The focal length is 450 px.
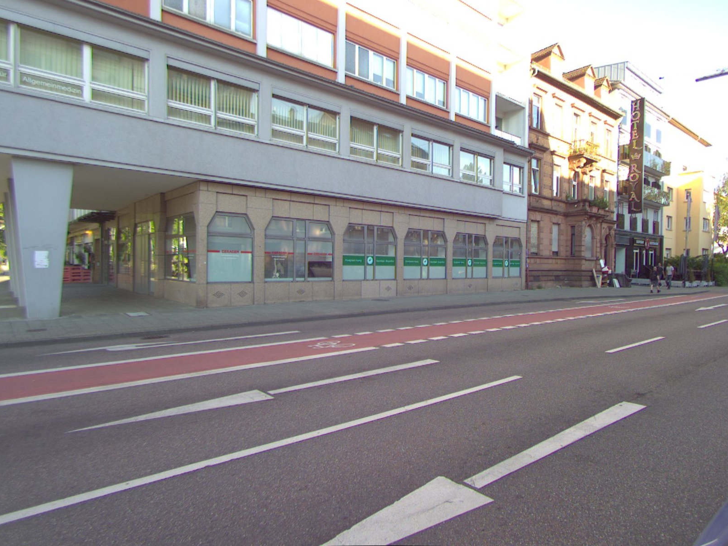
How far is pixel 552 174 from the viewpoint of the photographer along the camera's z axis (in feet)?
93.6

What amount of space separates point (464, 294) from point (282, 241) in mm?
9408

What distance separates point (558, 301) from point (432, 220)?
6.76 m

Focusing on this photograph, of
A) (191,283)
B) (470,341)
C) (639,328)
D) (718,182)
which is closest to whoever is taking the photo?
(470,341)

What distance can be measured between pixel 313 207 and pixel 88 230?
2180 centimetres

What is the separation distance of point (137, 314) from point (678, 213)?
49670 mm

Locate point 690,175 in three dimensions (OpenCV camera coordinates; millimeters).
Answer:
(32645, -9391, 43436)

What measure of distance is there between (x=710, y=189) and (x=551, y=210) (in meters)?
29.3

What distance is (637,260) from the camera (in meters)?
37.9

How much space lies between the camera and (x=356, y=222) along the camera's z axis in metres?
18.7

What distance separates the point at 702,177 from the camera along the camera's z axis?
42632 mm

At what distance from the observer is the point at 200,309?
46.2 feet

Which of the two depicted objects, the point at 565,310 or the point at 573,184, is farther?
the point at 573,184

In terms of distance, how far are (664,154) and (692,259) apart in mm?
9805

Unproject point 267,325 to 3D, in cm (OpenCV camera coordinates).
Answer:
(-255, 134, 1218)

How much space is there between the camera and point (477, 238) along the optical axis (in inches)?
973

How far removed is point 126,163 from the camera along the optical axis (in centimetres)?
1311

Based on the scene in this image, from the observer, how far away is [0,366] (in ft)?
23.9

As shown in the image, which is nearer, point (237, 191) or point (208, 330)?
point (208, 330)

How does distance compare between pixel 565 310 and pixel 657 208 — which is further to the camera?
pixel 657 208

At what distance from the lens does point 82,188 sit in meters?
17.1

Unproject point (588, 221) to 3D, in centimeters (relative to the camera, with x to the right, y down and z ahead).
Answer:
(1496, -331, 2942)

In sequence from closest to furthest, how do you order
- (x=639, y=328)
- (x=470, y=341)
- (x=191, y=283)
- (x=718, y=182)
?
(x=470, y=341) < (x=639, y=328) < (x=191, y=283) < (x=718, y=182)
